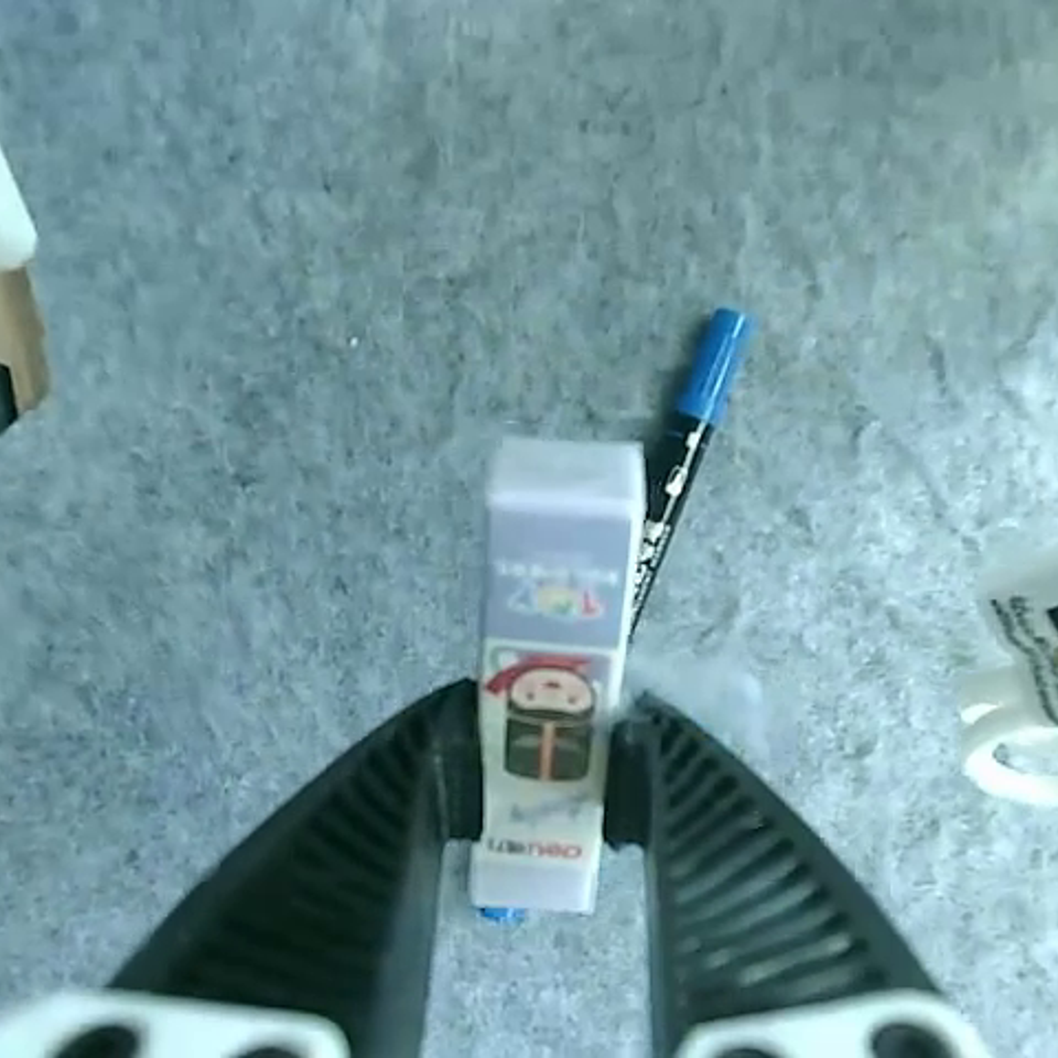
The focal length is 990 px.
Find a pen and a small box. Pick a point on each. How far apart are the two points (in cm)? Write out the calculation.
Pen: at (673, 461), depth ~ 21.8 cm
Small box: at (565, 501), depth ~ 10.2 cm
Offset across the image ~ 2.3 cm
Depth offset = 21.8 - 10.2 = 11.6 cm
Straight-line distance = sqrt(offset across the image**2 + depth offset**2) = sqrt(2.3**2 + 11.6**2) = 11.8 cm
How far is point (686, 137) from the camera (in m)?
0.217
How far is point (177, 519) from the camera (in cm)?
20.3
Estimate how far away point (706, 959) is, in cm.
8.5
